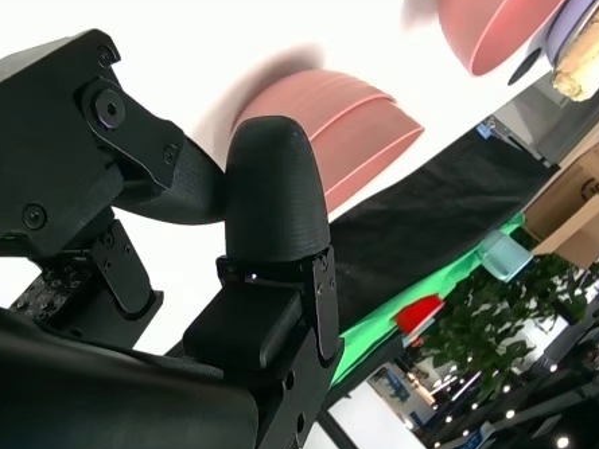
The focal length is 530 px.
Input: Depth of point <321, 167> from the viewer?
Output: Depth: 301 mm.
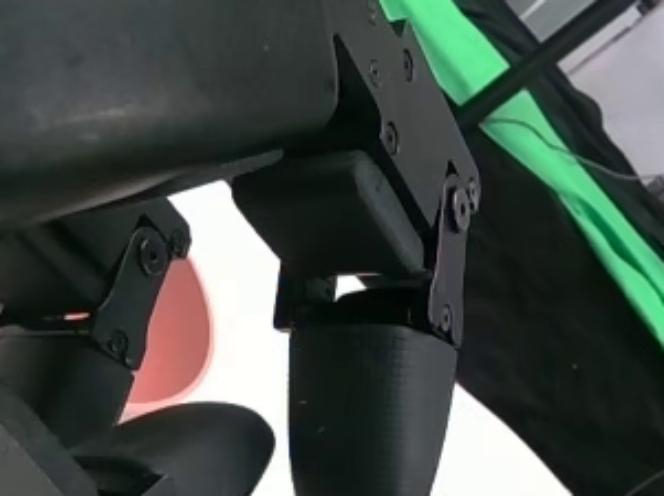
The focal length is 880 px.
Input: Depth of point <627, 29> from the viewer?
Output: Depth: 1972 mm.
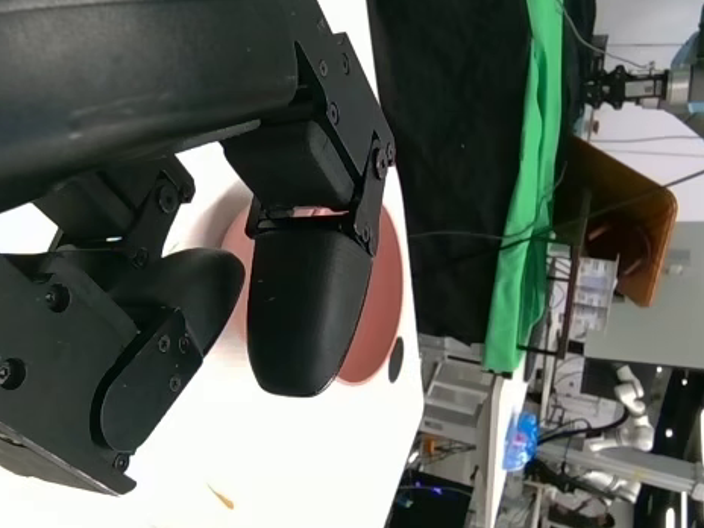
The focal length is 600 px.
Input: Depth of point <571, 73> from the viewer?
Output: Depth: 1172 mm.
